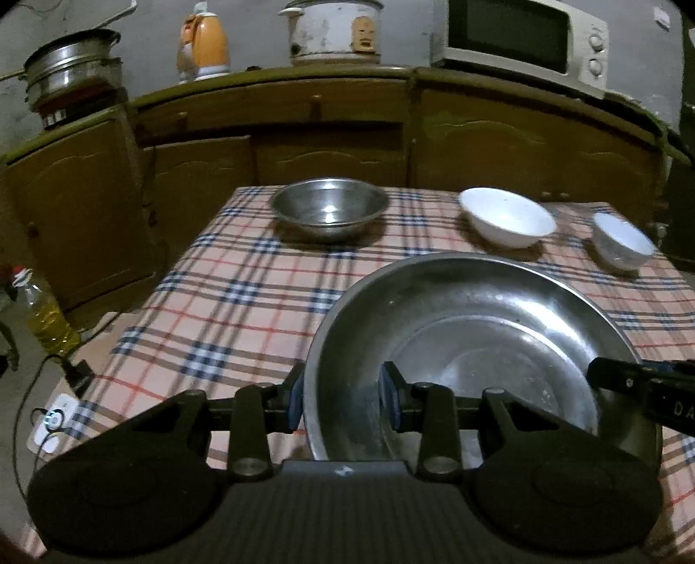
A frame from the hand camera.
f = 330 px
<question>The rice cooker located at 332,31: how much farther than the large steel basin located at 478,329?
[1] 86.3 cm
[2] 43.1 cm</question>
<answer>2</answer>
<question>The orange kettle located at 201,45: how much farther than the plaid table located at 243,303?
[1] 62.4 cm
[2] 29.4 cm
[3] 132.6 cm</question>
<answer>2</answer>
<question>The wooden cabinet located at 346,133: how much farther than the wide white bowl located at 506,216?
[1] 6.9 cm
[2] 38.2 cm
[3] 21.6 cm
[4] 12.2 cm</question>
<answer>3</answer>
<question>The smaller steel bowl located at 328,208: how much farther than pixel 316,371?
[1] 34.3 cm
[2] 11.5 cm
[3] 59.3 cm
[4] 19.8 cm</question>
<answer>1</answer>
